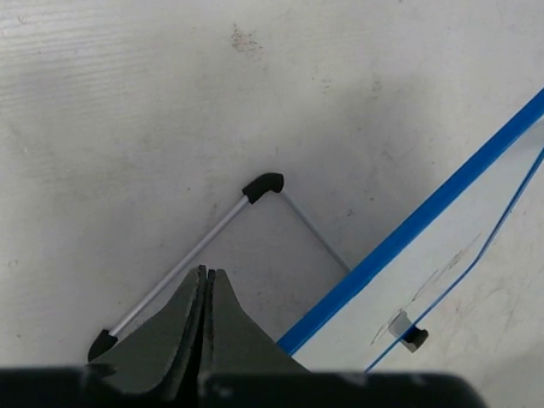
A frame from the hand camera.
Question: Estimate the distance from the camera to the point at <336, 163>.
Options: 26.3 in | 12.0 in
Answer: 12.0 in

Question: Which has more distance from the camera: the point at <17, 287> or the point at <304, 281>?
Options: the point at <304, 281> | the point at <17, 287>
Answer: the point at <304, 281>

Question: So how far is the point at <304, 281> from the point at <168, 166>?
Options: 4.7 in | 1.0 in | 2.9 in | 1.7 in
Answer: 4.7 in

